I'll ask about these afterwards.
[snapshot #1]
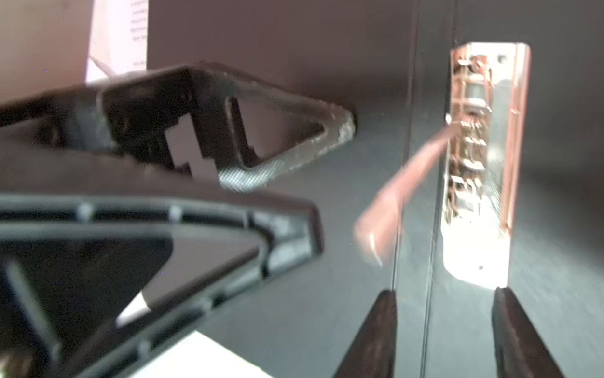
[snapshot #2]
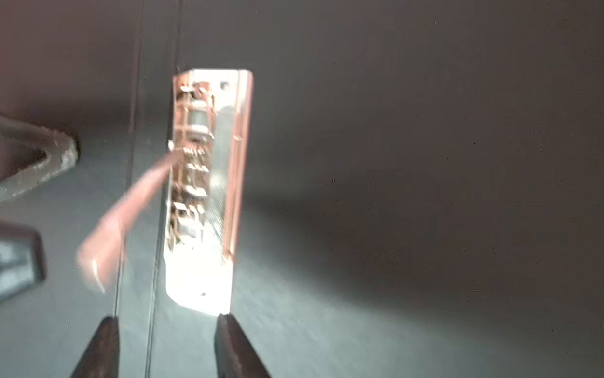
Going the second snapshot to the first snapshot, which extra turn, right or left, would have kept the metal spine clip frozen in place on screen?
Right.
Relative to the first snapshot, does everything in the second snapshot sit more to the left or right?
Left.
